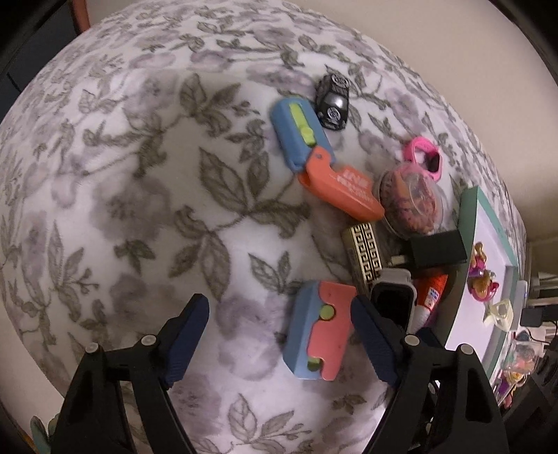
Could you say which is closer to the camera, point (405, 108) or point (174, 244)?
point (174, 244)

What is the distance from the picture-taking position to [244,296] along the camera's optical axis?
14.2 cm

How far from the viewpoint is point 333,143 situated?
17.5 cm

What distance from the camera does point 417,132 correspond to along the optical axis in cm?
20.7

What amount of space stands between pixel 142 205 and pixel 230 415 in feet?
0.573

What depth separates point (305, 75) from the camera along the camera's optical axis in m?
0.186

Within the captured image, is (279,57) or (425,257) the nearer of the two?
(425,257)

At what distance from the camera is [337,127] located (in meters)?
0.170

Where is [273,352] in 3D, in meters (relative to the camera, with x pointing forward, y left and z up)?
(0.140, 0.003, -0.081)

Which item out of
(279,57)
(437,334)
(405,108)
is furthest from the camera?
(405,108)

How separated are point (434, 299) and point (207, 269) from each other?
195mm

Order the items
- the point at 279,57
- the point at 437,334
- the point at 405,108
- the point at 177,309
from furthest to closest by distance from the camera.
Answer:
the point at 405,108 → the point at 279,57 → the point at 437,334 → the point at 177,309

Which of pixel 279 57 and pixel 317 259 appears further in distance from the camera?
pixel 279 57

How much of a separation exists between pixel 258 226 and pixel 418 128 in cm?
24.8

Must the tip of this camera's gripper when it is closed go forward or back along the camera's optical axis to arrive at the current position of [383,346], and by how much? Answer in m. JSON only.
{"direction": "back", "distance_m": 0.056}

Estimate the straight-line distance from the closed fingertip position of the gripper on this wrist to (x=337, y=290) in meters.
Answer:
0.039

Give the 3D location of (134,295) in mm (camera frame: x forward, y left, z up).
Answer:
(125, 103, -40)

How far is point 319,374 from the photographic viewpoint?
0.408 ft

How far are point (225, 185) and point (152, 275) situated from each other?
0.083 metres

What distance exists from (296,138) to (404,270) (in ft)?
0.413

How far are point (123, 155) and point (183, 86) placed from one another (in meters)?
0.087

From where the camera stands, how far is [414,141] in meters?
0.186

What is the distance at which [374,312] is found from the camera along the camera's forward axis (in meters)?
0.095

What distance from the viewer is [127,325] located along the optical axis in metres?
0.120

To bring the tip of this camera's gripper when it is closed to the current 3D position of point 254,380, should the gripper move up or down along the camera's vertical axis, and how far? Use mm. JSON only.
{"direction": "down", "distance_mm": 68}

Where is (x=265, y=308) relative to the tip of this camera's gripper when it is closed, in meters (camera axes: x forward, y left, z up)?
(0.013, 0.008, -0.013)

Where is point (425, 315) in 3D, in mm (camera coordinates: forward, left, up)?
(153, -134, -69)
